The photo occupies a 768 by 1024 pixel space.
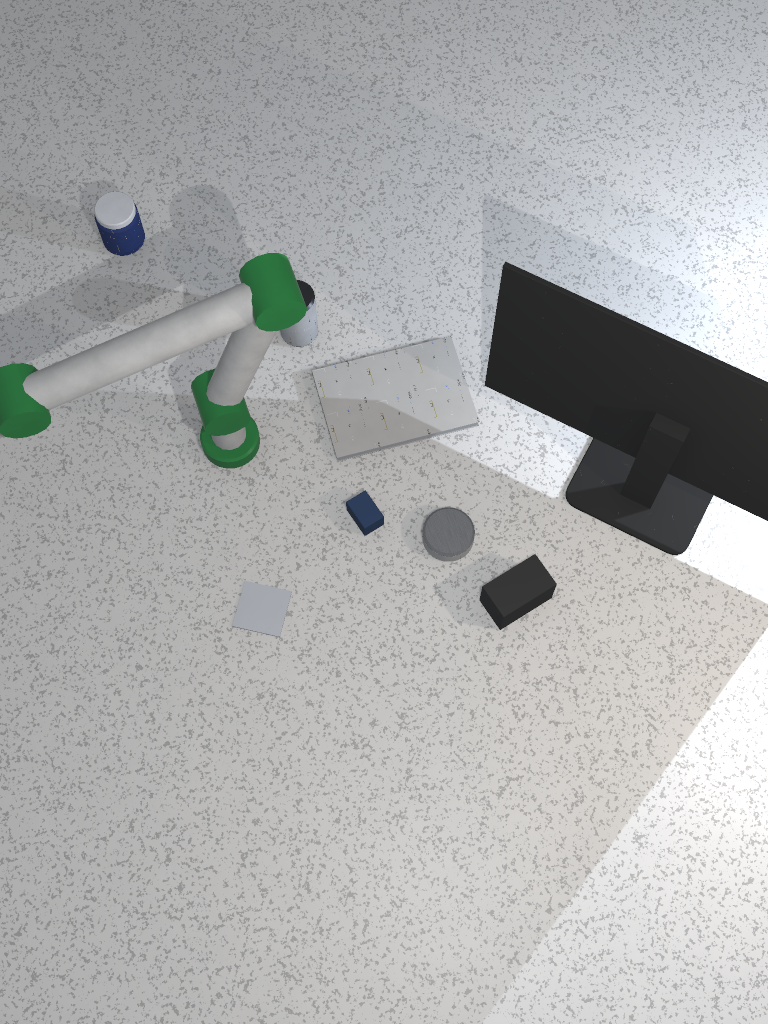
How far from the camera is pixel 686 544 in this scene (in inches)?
87.14

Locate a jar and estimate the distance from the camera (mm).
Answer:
[119, 223], 2331 mm

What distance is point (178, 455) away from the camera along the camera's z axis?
2.282 meters

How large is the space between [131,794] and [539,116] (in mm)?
1429

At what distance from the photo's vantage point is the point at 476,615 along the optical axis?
218.1cm

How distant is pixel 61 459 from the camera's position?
2.280 m

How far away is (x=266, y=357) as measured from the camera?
7.707ft

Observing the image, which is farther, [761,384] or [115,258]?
[115,258]

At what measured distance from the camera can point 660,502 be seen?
2240 mm

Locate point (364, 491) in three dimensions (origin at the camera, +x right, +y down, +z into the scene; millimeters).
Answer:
(-32, -34, 2217)

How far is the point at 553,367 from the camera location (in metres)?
2.043

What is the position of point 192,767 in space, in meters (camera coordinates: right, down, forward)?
(-0.296, 0.395, 2.093)

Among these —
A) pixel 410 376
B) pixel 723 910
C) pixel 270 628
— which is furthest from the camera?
pixel 410 376

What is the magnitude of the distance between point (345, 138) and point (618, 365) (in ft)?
2.796

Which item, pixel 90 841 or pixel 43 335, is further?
pixel 43 335

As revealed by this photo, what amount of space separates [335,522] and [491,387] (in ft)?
1.112

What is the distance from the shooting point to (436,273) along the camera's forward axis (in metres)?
2.409

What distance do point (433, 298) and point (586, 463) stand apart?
0.408m
